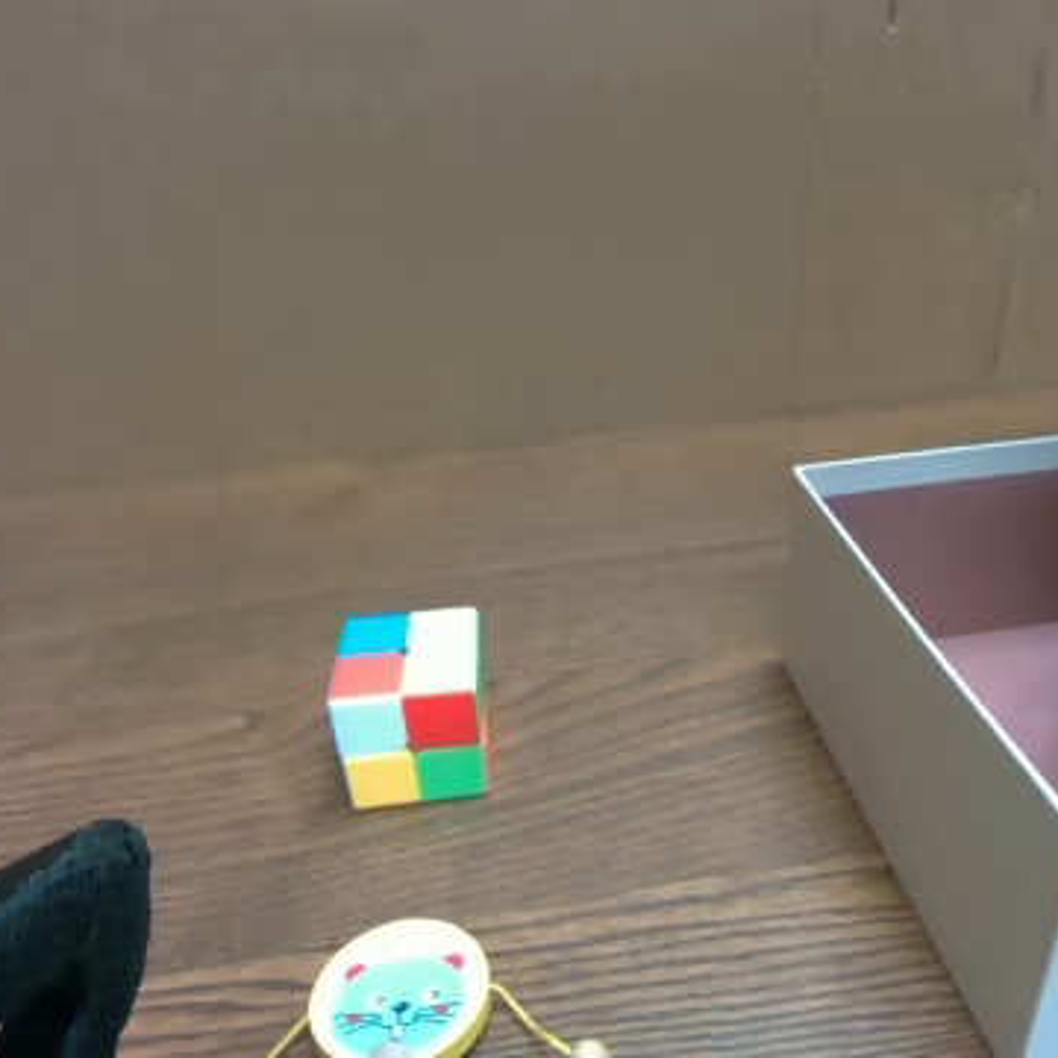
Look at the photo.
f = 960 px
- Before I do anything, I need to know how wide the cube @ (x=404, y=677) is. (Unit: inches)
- 2.0 inches.
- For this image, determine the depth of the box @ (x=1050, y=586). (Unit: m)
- 0.411 metres.
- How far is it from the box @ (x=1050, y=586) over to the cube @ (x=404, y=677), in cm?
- 27.5 centimetres.
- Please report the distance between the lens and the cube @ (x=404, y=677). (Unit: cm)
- 32.2 centimetres.
